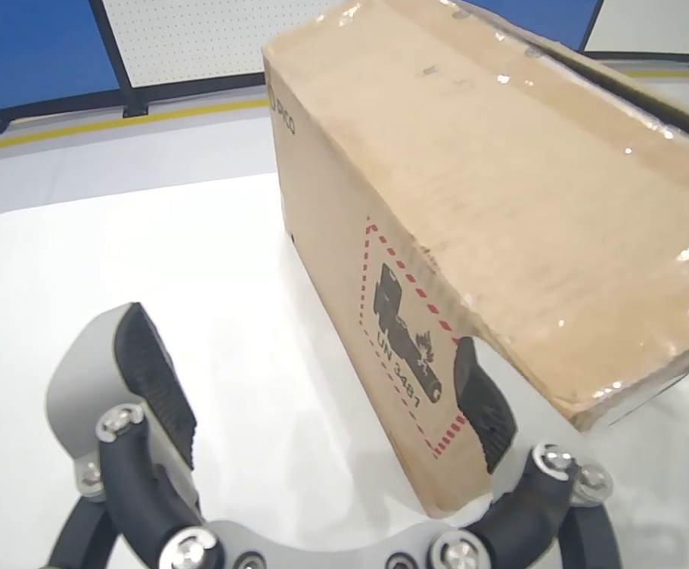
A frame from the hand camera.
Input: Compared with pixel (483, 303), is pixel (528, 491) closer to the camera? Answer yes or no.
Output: Yes
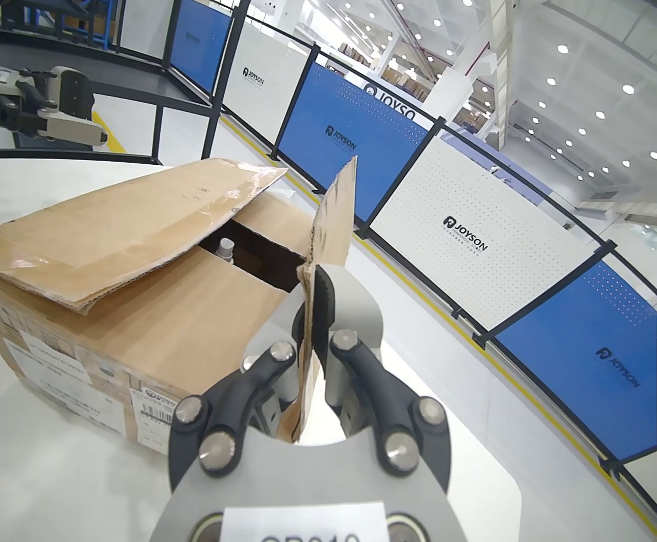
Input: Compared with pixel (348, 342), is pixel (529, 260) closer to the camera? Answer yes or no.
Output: No
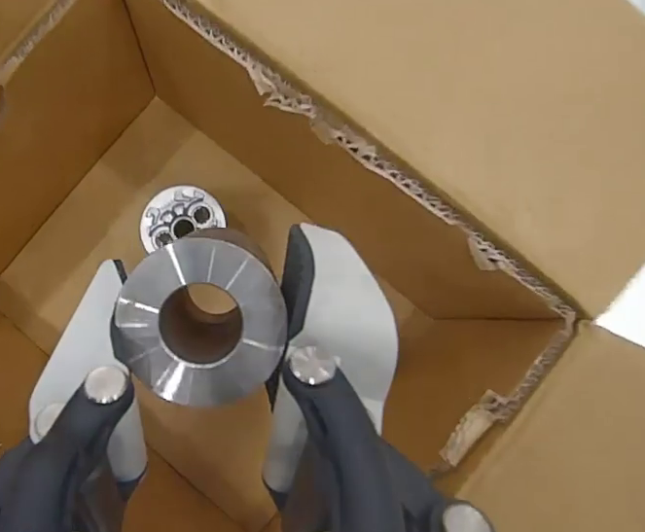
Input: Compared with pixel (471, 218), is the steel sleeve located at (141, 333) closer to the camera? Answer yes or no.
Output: Yes
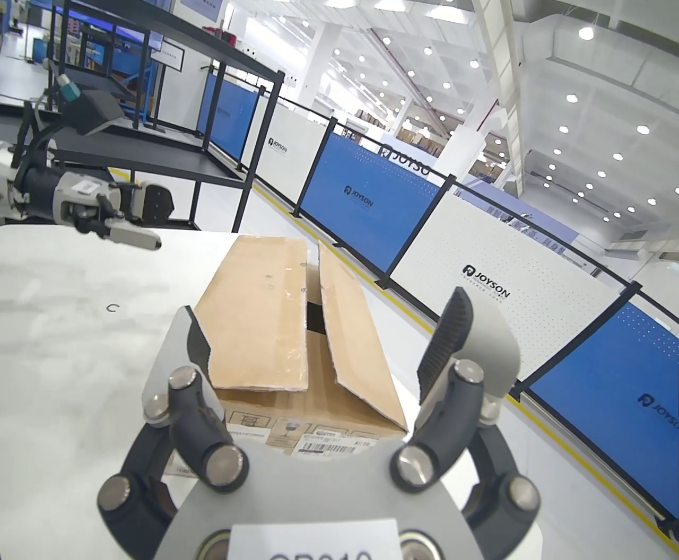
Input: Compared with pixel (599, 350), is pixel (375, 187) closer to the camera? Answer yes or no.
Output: No
